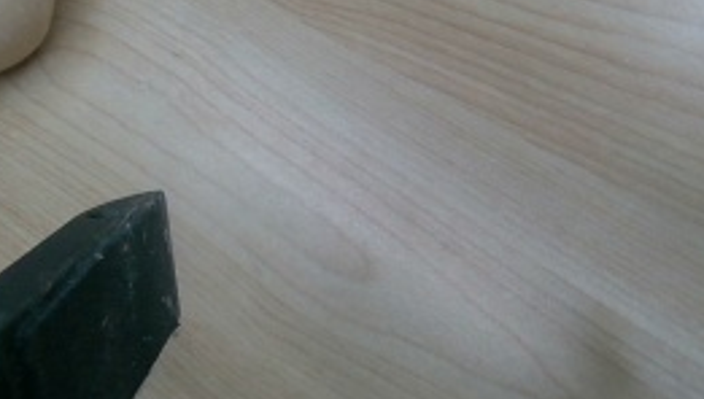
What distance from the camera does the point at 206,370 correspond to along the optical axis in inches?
4.77

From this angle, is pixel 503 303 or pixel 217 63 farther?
pixel 217 63

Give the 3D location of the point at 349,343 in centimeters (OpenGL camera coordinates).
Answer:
(0.0, -2.9, -12.1)

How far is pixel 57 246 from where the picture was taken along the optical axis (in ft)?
0.251

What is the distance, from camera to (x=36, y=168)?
143mm

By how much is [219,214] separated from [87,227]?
2.09 inches

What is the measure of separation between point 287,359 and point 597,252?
0.070 meters

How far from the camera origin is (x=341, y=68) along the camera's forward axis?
5.84 inches

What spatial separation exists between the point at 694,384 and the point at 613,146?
2.15 inches

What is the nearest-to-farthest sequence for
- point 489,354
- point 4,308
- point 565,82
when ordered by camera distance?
1. point 4,308
2. point 489,354
3. point 565,82

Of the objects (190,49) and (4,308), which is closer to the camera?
(4,308)

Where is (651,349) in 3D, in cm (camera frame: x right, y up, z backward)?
(6.2, -3.1, -11.6)

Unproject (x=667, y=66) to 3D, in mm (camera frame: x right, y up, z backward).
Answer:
(81, 34, -142)

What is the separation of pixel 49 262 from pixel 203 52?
9.2 cm

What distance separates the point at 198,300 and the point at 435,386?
0.172 feet

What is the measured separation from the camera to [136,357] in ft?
0.271

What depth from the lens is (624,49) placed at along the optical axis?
5.71 inches

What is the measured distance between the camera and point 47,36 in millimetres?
158

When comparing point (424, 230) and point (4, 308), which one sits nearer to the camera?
point (4, 308)

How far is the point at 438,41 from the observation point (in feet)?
0.491

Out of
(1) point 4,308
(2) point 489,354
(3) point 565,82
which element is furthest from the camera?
(3) point 565,82

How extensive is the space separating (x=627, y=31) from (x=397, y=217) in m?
0.080

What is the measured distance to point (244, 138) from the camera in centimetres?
14.2
